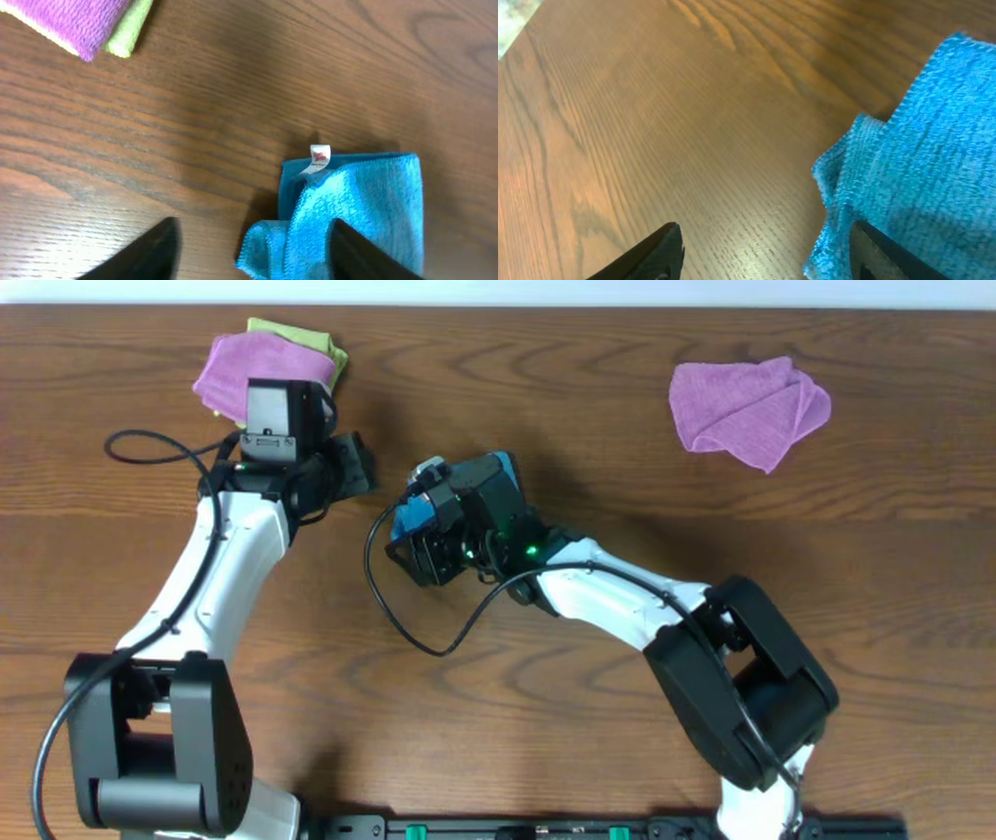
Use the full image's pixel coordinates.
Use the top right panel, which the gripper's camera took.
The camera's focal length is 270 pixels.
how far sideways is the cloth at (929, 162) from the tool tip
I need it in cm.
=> right 6.6 cm
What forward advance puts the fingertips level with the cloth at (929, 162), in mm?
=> 21 mm
